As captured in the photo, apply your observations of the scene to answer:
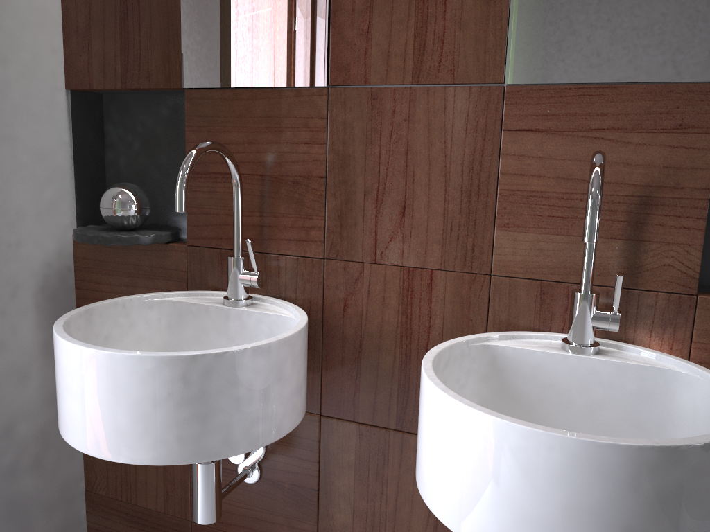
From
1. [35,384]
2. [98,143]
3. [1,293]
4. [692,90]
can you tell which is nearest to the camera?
[692,90]

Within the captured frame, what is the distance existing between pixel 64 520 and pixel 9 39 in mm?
1078

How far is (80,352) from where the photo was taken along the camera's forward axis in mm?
881

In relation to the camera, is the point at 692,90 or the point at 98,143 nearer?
the point at 692,90

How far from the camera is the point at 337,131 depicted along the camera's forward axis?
1.12 metres

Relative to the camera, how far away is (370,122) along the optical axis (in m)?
1.10

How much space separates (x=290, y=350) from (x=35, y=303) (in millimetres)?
684

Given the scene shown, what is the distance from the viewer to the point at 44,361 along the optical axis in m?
1.36

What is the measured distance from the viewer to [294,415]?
101cm

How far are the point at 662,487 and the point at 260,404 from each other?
55 cm

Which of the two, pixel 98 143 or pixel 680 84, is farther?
pixel 98 143

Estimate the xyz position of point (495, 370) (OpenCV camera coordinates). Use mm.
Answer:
(228, 171, 998)

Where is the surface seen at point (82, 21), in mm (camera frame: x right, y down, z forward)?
(-575, -518, 1299)

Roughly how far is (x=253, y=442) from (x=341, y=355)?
30 centimetres

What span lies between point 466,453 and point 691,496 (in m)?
0.24

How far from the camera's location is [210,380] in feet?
2.88

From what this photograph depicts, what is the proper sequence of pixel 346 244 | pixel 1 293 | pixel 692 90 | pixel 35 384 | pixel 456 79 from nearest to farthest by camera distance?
pixel 692 90
pixel 456 79
pixel 346 244
pixel 1 293
pixel 35 384

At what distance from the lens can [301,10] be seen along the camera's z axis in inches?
43.7

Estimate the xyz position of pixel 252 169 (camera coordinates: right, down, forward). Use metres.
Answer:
(-0.20, -0.19, 1.20)

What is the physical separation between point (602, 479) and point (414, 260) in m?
0.55

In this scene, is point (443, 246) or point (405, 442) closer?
point (443, 246)

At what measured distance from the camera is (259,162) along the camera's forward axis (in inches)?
47.0

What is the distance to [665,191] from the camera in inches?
37.1
